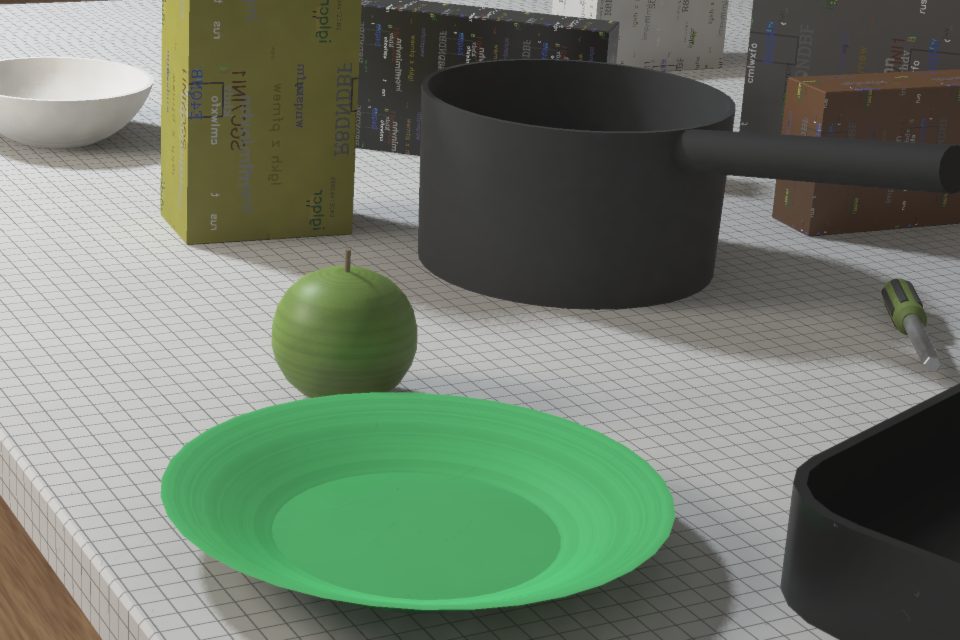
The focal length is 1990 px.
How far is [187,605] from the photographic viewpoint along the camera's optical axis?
703mm

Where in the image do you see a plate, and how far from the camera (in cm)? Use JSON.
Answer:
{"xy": [417, 501], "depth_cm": 78.7}

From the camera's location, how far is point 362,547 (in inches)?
29.35

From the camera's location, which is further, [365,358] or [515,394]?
[515,394]

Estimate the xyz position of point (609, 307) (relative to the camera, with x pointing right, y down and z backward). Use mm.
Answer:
(67, -6, -1031)

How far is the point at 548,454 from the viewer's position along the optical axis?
81.3 centimetres

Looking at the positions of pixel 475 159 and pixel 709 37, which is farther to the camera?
pixel 709 37

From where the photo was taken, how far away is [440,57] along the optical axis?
4.174ft

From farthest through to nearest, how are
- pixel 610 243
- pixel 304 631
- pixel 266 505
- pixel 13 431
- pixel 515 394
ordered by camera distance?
pixel 610 243 → pixel 515 394 → pixel 13 431 → pixel 266 505 → pixel 304 631

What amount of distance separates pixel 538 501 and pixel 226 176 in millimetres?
368

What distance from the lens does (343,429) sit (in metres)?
0.824

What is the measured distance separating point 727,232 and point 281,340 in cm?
39.3

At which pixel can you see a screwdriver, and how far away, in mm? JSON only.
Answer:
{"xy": [910, 320], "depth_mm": 1006}

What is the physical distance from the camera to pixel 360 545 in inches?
29.40

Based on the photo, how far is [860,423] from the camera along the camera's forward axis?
35.58 inches

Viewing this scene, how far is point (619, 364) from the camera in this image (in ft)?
3.139

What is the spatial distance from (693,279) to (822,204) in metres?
0.153

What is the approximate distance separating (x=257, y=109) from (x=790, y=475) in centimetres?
39.0

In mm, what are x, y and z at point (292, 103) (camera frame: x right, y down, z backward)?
(-103, -118, -1086)
